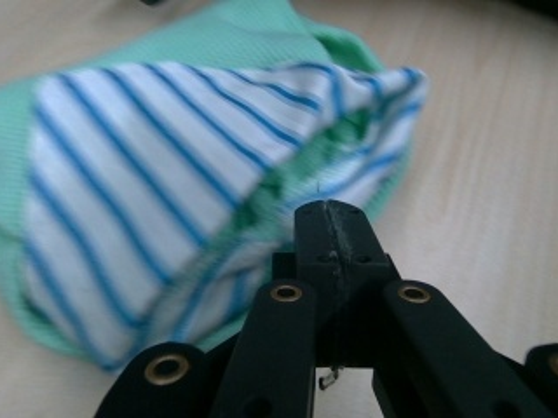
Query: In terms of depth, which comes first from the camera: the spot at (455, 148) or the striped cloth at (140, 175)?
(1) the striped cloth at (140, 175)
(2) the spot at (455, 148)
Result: 1
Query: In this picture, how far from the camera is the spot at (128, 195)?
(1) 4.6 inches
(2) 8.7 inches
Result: 1
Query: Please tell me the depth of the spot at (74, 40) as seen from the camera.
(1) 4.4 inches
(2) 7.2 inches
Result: 2
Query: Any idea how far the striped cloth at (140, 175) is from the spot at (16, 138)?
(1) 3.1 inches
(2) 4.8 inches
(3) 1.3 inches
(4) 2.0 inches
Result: 4
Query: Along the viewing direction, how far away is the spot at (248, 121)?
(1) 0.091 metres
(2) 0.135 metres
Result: 2
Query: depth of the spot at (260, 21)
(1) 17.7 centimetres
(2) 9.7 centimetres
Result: 1
